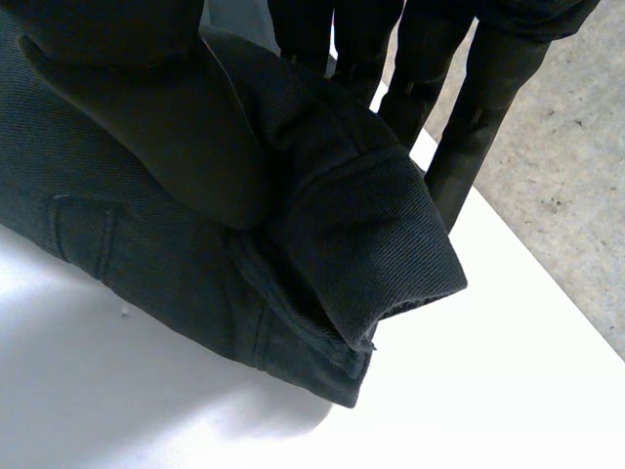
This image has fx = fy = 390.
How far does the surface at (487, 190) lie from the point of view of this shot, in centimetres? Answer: 65.4 cm
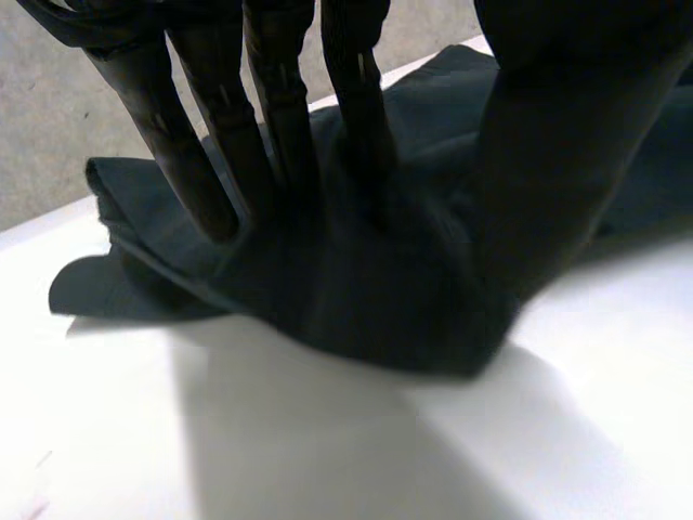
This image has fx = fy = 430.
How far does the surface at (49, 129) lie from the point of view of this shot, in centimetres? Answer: 58.9 cm
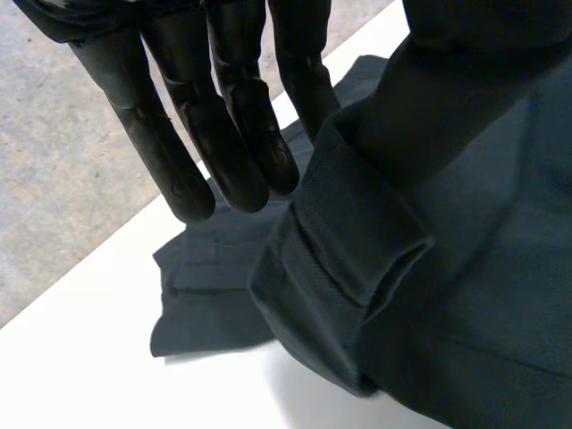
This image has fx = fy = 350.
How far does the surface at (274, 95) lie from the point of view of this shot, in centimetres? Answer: 79.1 cm
